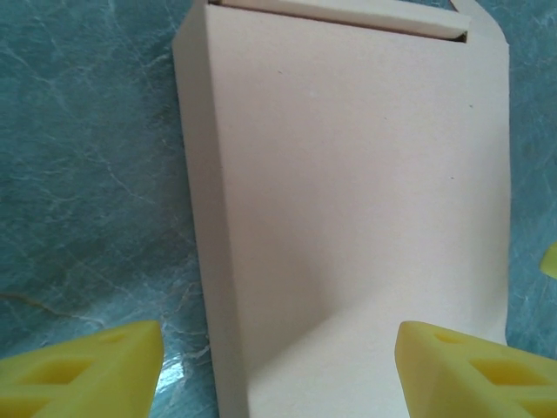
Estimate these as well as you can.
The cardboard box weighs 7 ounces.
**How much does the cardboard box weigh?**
The cardboard box weighs 7 ounces.

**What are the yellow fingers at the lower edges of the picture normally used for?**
Gripping and picking up objects

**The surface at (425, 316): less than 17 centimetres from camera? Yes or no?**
yes

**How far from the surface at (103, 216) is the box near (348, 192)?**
7.7 centimetres

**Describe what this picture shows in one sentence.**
A plain, pale cardboard box lies on a dark green, marble-patterned surface, with yellow gripper fingers at the edges of the view.

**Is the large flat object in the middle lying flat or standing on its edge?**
It is lying flat on the surface.

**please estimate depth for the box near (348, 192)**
10.5 centimetres

